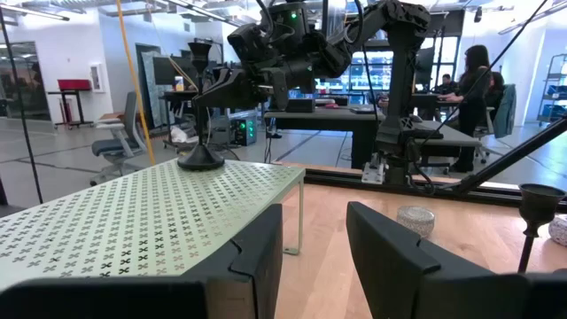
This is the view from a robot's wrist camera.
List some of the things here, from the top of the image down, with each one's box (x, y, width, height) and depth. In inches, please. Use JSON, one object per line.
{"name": "black computer monitor", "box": [153, 57, 44, 28], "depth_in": 171.0}
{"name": "red box", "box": [58, 79, 33, 11], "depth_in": 200.3}
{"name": "gray office chair", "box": [90, 92, 57, 94], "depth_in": 121.1}

